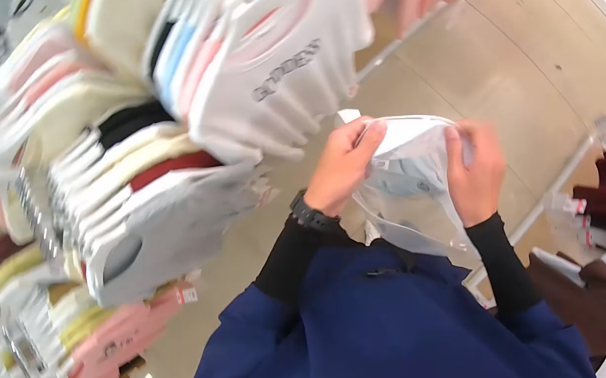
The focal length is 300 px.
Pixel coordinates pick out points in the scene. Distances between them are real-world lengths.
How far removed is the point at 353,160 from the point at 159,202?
0.332 meters

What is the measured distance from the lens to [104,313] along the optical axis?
0.593 metres

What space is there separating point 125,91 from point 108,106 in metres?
0.055

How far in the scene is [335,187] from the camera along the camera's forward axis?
33.2 centimetres

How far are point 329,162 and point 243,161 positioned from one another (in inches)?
12.52

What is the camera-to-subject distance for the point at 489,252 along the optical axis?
0.327 metres

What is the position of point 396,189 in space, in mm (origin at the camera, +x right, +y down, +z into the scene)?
(210, -2, 663)

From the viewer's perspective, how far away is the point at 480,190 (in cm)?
29.7

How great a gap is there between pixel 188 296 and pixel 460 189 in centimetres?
98.3

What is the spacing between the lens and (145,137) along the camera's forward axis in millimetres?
515

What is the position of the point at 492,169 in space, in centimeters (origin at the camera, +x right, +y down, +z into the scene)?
(20.8, -2.7, 28.9)

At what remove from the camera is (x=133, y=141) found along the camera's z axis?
1.666ft

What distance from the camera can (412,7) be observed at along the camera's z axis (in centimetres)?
74.9

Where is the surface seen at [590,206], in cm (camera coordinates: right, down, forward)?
(88.9, 2.2, 63.2)

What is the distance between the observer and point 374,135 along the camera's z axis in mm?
334

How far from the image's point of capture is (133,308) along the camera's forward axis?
711mm
